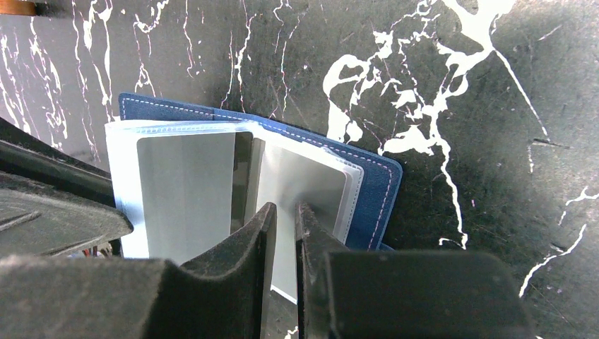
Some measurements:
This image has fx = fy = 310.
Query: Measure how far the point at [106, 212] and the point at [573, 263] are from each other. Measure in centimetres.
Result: Roughly 18.1 cm.
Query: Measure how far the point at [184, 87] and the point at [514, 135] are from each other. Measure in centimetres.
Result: Roughly 17.0 cm.
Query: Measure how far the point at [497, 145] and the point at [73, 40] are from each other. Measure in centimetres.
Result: Roughly 30.5 cm.
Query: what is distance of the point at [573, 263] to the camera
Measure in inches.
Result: Roughly 4.0 in.
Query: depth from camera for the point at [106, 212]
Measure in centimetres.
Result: Roughly 13.4 cm.
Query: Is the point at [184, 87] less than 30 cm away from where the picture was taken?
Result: Yes.
